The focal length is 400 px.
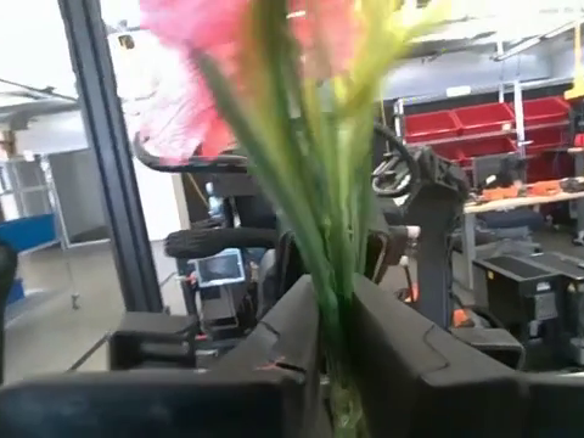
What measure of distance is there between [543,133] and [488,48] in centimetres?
115.8

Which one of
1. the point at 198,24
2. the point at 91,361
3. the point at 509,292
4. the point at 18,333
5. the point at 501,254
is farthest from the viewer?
the point at 18,333

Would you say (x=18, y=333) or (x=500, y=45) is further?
(x=500, y=45)

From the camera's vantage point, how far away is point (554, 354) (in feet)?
6.521

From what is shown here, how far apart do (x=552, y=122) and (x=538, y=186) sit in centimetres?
153.5

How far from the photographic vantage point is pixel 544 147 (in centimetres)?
391.0

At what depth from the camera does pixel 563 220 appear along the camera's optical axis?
3970mm

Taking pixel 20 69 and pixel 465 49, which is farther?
pixel 465 49

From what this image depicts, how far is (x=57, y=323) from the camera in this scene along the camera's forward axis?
3.820m

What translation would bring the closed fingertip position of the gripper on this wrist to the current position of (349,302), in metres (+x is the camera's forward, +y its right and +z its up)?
(-0.016, 0.002, -0.001)

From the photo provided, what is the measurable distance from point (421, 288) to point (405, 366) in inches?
18.40

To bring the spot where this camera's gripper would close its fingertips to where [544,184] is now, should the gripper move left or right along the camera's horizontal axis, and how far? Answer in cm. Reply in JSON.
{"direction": "right", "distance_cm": 191.7}

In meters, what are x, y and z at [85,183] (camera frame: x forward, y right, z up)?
(4.539, -2.377, 0.413)

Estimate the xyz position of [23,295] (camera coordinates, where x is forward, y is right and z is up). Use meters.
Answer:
(4.198, -2.872, -0.815)

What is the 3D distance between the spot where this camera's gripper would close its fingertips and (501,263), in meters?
2.458

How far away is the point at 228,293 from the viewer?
8.809 ft

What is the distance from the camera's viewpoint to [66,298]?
4459 millimetres

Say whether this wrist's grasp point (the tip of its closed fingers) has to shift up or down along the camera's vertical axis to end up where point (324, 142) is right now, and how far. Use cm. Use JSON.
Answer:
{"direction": "up", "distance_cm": 3.6}

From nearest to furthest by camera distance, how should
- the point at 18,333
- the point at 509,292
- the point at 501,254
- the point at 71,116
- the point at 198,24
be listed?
the point at 198,24 → the point at 509,292 → the point at 501,254 → the point at 18,333 → the point at 71,116

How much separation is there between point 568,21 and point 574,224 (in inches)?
83.74

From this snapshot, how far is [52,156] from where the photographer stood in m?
4.399

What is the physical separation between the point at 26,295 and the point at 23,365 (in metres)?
1.489

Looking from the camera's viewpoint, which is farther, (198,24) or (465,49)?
(465,49)

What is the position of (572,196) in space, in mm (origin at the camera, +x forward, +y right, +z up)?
(2724, 1983, 159)

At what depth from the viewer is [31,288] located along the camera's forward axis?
450.7 cm

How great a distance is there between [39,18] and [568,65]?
5204 millimetres

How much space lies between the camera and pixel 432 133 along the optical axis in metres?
4.113
